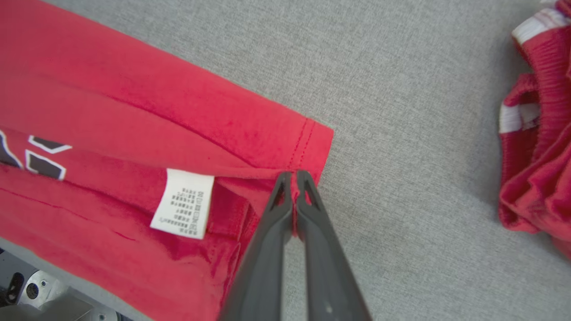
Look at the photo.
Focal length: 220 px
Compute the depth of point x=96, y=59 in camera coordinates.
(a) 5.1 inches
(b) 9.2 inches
(a) 5.1 inches
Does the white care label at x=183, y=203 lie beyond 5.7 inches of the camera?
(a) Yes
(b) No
(b) No
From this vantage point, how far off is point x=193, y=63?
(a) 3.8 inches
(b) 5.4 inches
(b) 5.4 inches
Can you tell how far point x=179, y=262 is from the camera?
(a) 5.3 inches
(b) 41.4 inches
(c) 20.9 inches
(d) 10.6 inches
(a) 5.3 inches
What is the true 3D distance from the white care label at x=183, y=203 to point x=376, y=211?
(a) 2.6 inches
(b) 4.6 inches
(b) 4.6 inches
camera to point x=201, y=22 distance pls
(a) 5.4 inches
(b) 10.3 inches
(a) 5.4 inches
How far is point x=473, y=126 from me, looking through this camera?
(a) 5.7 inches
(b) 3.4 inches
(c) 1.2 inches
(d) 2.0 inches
(a) 5.7 inches
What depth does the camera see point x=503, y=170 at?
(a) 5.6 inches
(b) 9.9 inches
(a) 5.6 inches
